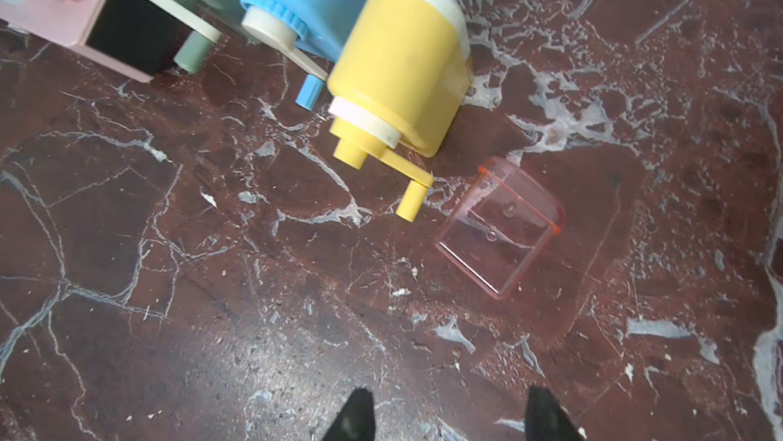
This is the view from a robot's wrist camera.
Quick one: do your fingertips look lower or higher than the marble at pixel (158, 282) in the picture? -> lower
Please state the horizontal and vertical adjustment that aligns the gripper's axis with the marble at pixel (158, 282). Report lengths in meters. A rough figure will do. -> left 0.19 m, down 0.08 m
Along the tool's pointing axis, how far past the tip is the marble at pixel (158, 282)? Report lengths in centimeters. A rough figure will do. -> 14 cm
